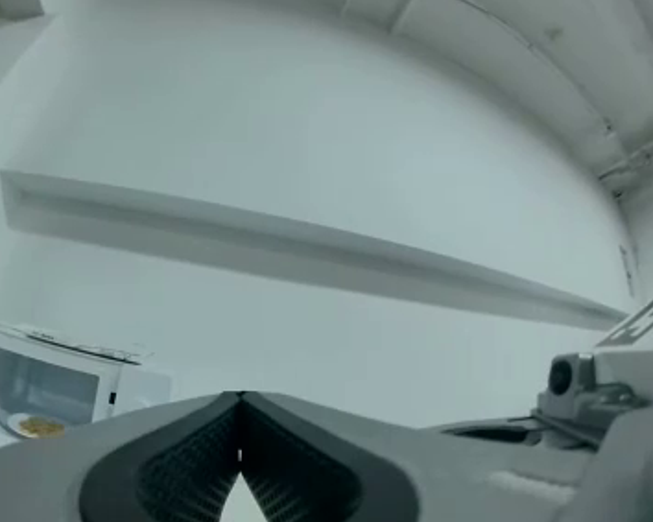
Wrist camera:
distance camera to the surface at (493,177):
147 centimeters
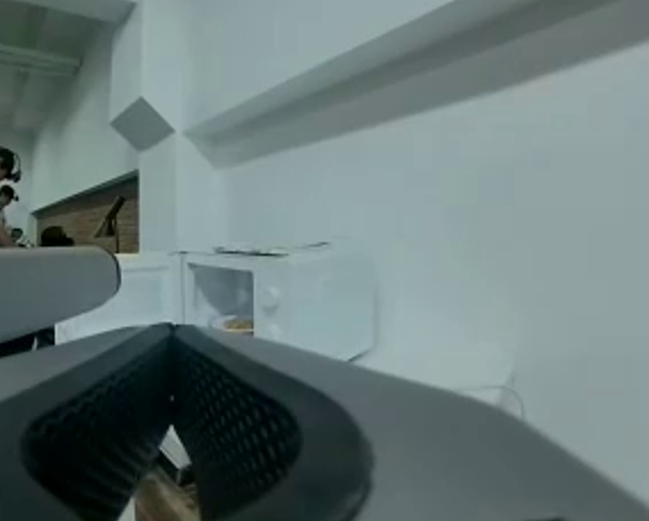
distance camera to the surface at (149,51):
110 centimeters
